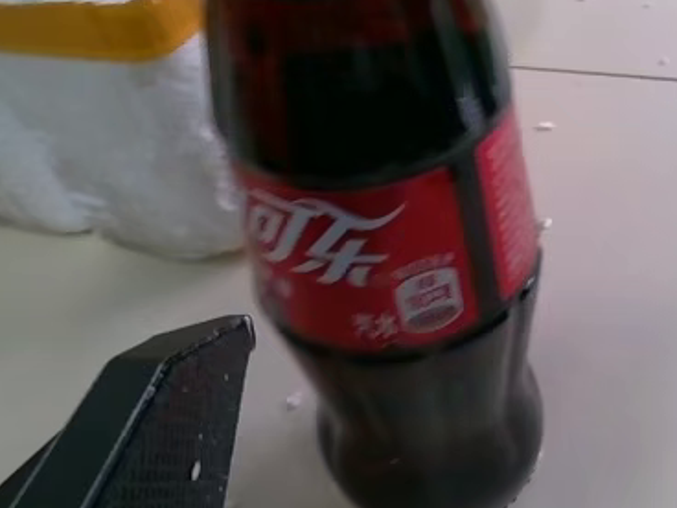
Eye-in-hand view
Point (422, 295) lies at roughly 0.12 m from the camera.
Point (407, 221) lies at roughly 0.11 m from the camera.
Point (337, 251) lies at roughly 0.11 m from the camera.
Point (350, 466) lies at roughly 0.17 m from the camera.
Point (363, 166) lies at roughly 0.10 m from the camera.
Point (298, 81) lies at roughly 0.10 m from the camera.
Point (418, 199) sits 0.11 m from the camera.
